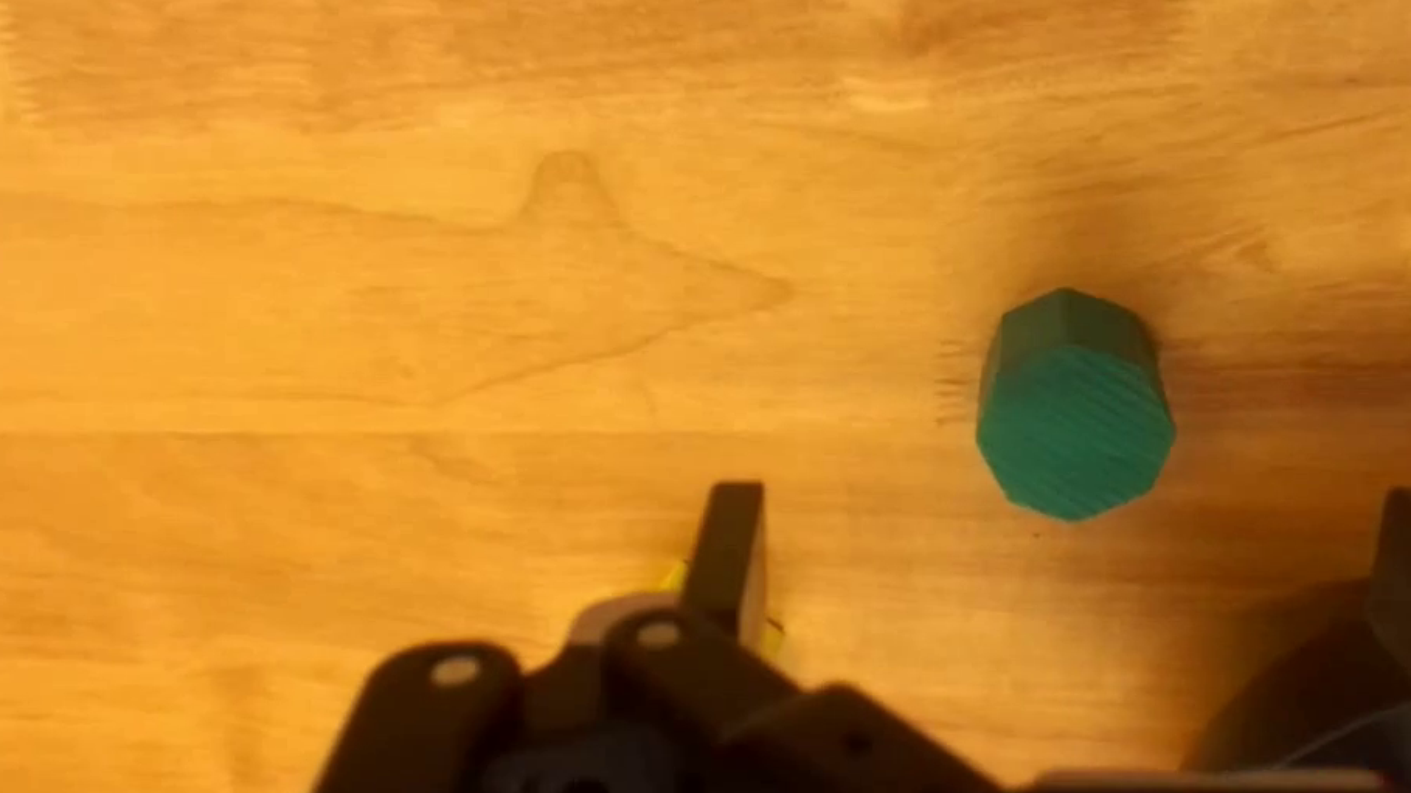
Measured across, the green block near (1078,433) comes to 37 millimeters.
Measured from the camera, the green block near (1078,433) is 228 millimeters away.
